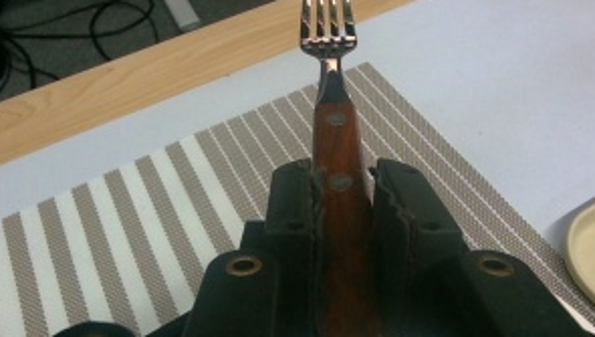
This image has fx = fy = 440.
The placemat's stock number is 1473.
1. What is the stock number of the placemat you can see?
The placemat's stock number is 1473.
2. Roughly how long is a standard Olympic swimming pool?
50 metres
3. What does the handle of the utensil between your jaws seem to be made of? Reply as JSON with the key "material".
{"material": "wood"}
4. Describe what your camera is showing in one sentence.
A black gripper holds a fork with a brown handle above a striped placemat on a pale surface, with a wooden edge and dark cables behind it and part of a pale round dish at the right.
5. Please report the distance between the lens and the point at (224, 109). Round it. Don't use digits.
Thirteen inches
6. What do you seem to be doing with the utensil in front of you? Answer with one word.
Holding
